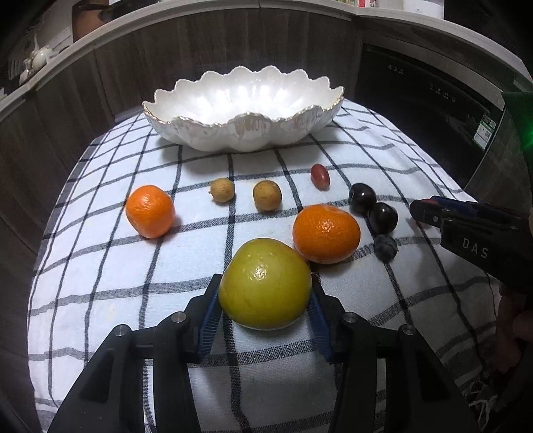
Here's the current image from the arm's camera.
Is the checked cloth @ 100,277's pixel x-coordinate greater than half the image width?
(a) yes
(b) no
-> b
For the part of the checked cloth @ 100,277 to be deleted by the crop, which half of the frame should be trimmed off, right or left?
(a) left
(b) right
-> a
